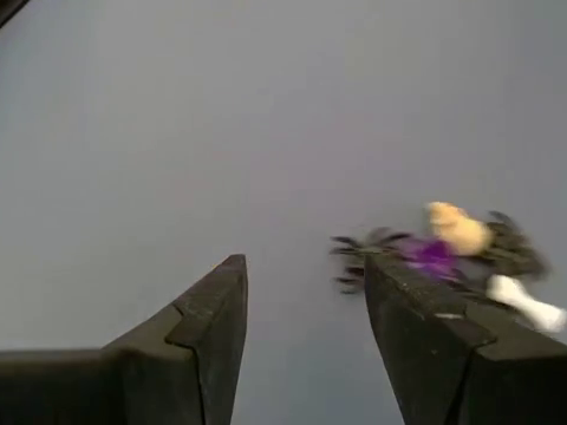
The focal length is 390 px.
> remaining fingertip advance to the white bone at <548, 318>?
Approx. 17 millimeters.
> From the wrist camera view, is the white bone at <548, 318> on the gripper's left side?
nope
